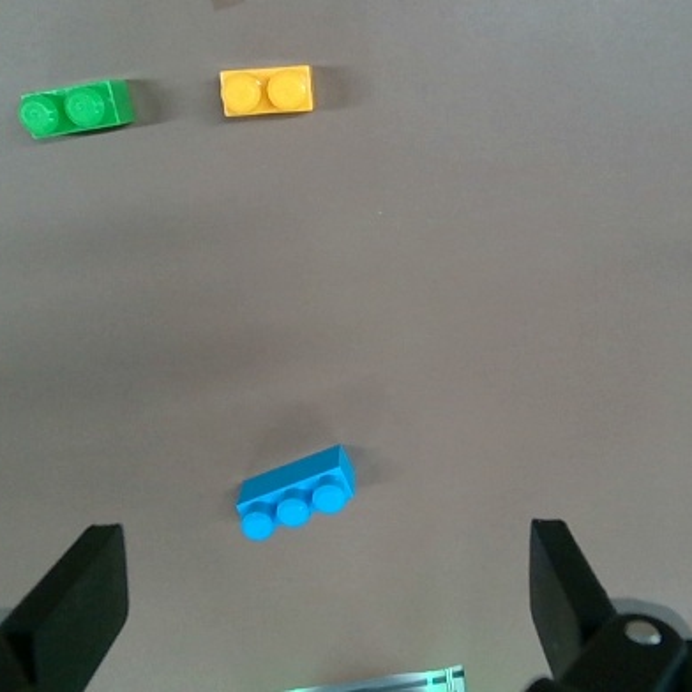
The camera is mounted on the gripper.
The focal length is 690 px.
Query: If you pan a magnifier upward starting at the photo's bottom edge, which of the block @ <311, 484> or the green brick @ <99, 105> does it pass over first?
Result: the block
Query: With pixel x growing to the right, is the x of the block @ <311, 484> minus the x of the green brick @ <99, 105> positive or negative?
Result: positive
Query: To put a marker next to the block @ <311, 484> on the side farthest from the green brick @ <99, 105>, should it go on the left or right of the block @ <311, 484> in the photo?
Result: right
